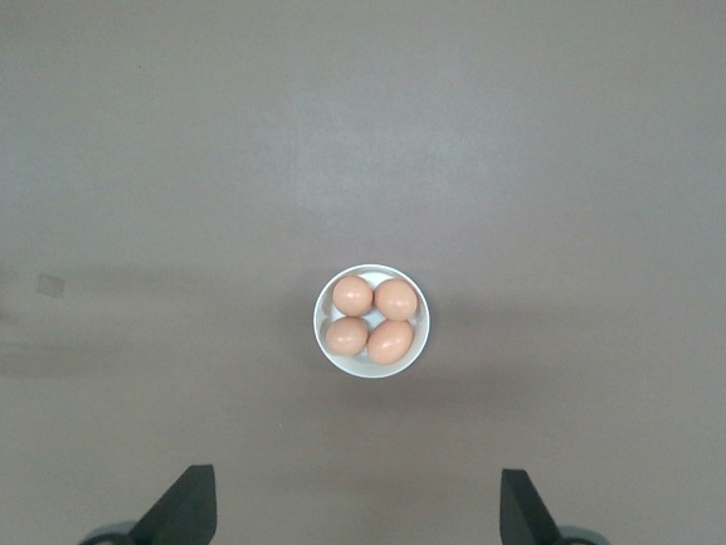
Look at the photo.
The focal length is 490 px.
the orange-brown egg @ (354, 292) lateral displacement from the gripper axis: left by 2.7 cm
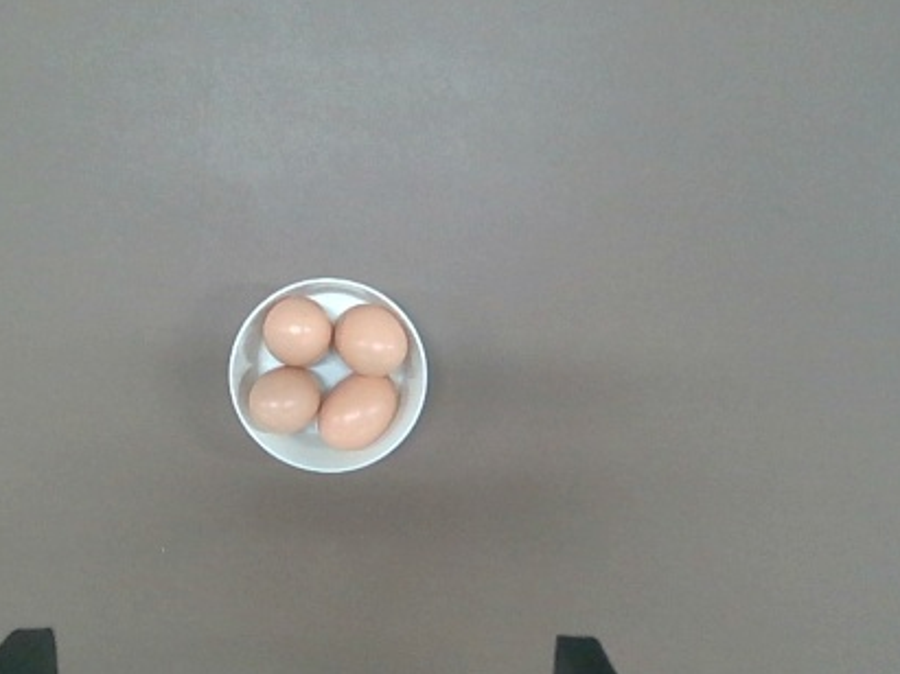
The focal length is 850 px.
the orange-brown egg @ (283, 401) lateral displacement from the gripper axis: left by 3.7 cm
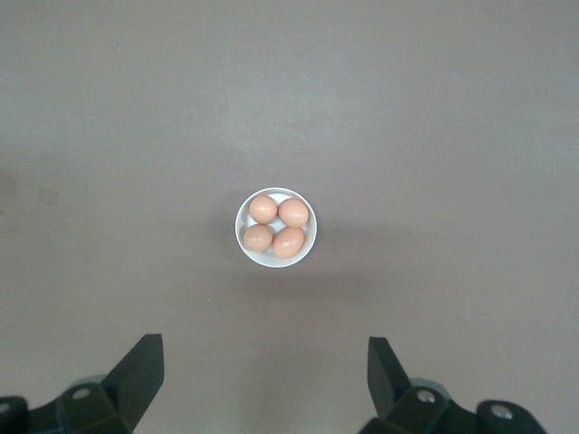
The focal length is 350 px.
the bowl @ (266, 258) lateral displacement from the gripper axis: left by 2.4 cm
